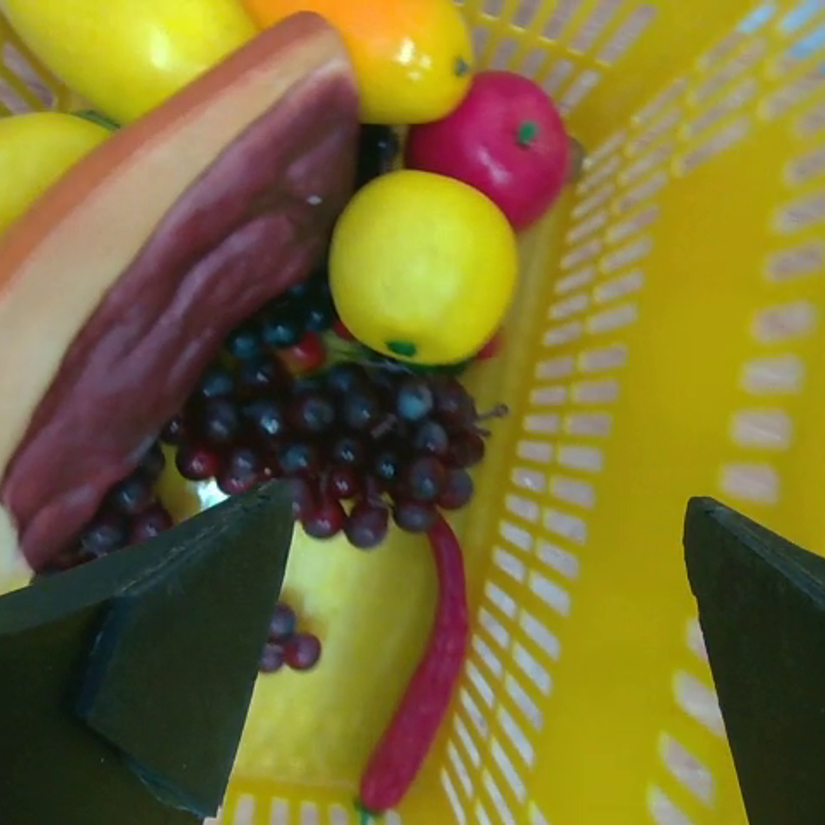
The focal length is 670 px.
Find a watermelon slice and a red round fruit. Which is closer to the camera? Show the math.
Watermelon slice: at (153, 293), depth ≈ 23.2 cm
Red round fruit: at (504, 140), depth ≈ 29.3 cm
Compare the depths: 23.2 < 29.3
Closer: watermelon slice
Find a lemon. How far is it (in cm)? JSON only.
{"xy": [421, 265], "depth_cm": 26.4}
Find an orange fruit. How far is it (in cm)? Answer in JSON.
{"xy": [401, 52], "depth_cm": 26.0}
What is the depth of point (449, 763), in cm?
33.5
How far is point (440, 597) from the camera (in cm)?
34.8
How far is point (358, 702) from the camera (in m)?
0.348
